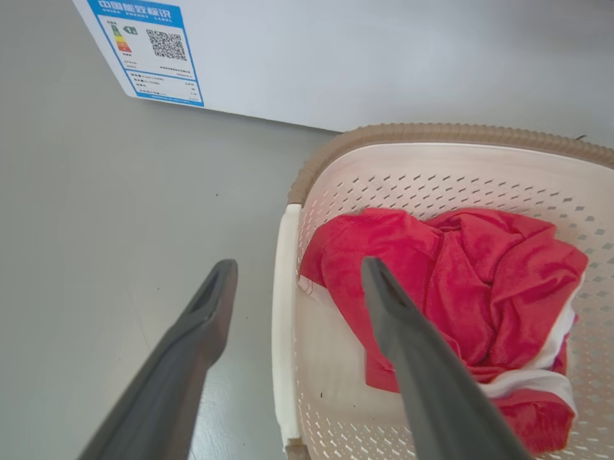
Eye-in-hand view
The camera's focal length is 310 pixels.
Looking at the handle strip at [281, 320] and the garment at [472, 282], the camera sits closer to the handle strip.
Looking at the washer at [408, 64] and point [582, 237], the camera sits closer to the washer at [408, 64].
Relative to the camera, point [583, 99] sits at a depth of 24.0 centimetres.
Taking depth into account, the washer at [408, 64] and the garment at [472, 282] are 17.6 centimetres apart.
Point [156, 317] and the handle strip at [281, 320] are 20.0 centimetres apart.
